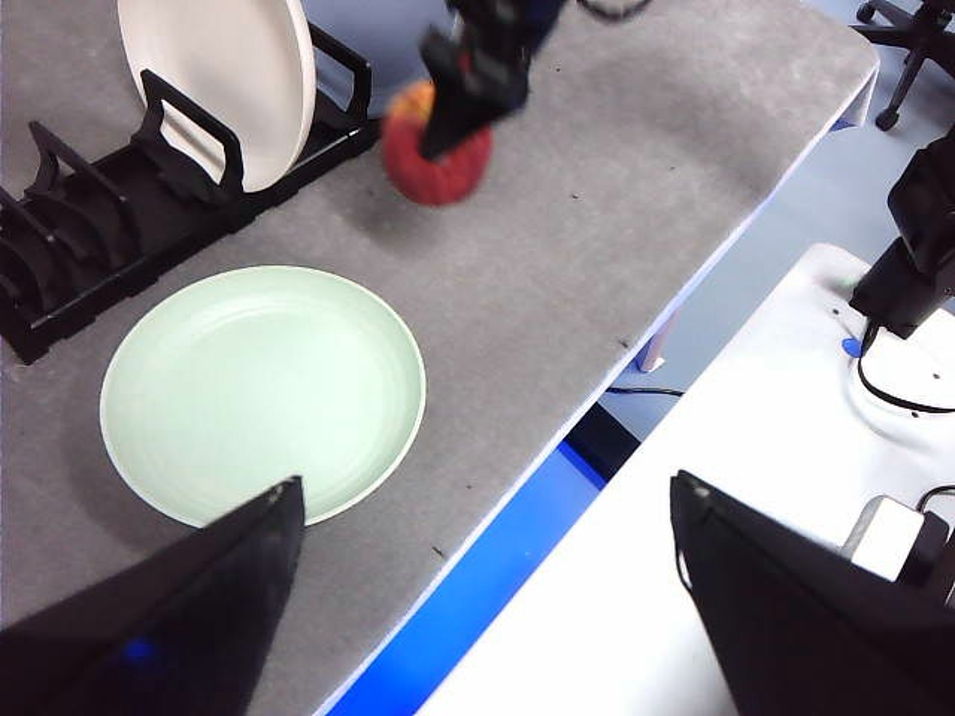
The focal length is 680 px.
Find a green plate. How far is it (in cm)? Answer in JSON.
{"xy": [266, 373], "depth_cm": 47.0}
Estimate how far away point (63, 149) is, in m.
0.46
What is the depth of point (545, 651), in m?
0.41
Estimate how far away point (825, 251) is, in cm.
61.9
